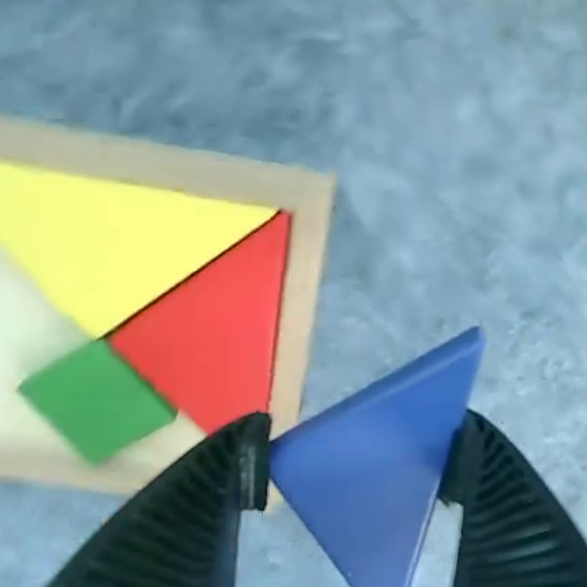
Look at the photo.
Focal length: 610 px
[request] If someone denied that the dark blue triangle at (358, 470) is farther from the camera than the green square, would they be wrong or right?
[reply] right
[request] Discarding the one that sits lower in the picture, which of the green square or the yellow triangle at (104, 245) is kept?
[reply] the yellow triangle
[request] If the yellow triangle at (104, 245) and the dark blue triangle at (358, 470) swapped places, which way would the yellow triangle at (104, 245) have to move across the image, left or right?
[reply] right
[request] Suppose the image is a map with north at the top. Is the yellow triangle at (104, 245) north of the green square?
[reply] yes
[request] Where would you grab the yellow triangle at (104, 245), its right or left side, to pull it in toward the middle of the image?
[reply] right
[request] When rendering a z-buffer whose values increase with distance from the camera, which has the smaller value, the green square or the dark blue triangle at (358, 470)?
[reply] the dark blue triangle
